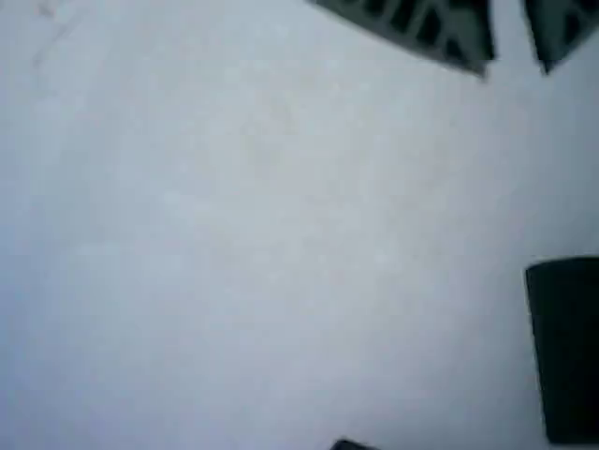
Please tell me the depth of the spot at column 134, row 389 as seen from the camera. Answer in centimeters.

24

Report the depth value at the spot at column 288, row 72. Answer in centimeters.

20

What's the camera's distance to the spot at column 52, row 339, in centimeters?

23

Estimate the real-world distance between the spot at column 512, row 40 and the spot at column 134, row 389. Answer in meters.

0.27

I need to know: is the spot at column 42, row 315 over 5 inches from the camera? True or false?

True

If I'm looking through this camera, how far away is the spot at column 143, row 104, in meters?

0.21

